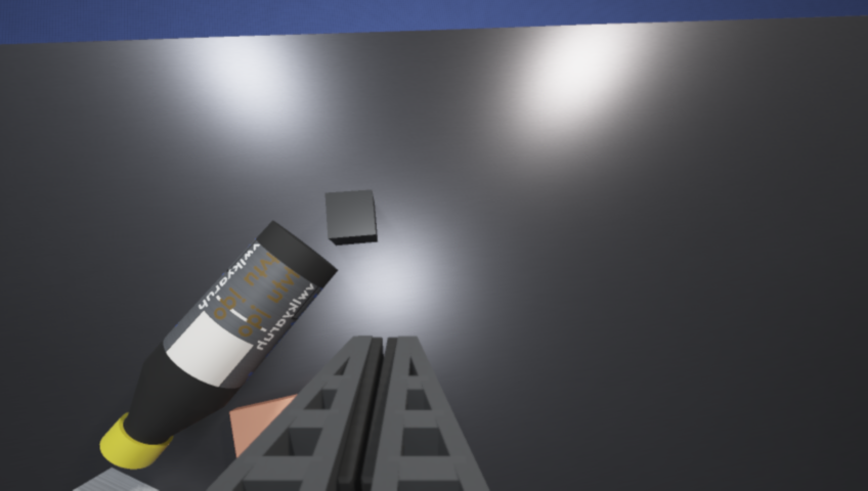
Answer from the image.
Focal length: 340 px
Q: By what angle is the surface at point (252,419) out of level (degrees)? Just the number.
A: 14
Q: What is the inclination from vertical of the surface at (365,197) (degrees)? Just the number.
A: 90
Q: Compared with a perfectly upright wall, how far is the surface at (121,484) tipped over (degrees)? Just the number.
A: 0
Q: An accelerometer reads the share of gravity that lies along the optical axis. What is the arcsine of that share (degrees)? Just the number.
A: 79
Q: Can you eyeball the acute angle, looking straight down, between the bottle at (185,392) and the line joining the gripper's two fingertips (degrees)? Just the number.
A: 53
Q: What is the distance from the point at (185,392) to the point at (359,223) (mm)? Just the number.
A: 132
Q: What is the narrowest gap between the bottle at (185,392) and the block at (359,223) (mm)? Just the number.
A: 12
